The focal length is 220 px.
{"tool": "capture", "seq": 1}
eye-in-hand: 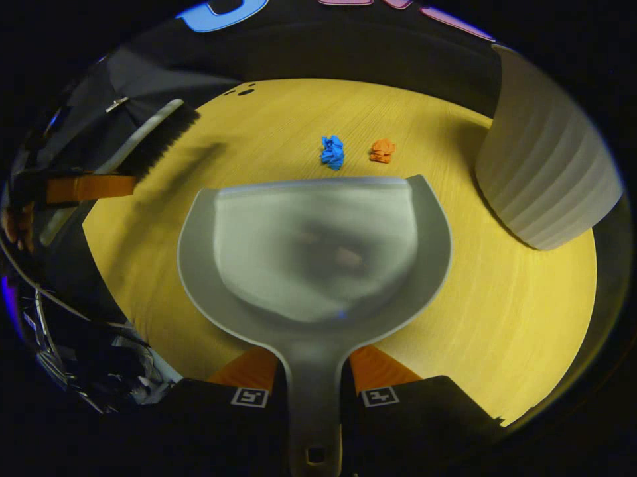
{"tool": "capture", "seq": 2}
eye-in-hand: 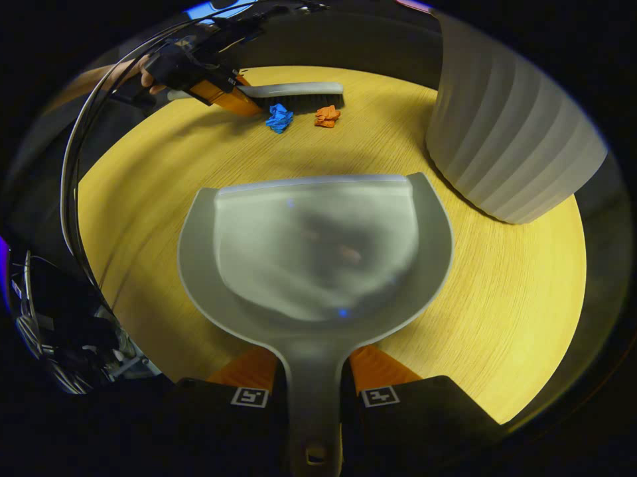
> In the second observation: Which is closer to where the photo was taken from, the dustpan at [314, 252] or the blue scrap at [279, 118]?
The dustpan is closer to the camera.
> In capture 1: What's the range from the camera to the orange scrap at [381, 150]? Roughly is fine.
The camera is 9 inches from the orange scrap at [381, 150].
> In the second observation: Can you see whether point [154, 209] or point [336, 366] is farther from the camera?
Point [154, 209], I'd say.
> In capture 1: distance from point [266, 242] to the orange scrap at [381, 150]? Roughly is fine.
That's roughly 7 inches.
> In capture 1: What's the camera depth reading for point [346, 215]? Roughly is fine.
It's 7 inches away.
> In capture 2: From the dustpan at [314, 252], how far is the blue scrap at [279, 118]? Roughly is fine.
That's roughly 8 inches.
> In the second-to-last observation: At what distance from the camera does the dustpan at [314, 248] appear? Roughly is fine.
Depth: 7 inches.
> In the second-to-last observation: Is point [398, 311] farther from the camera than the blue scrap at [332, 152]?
no
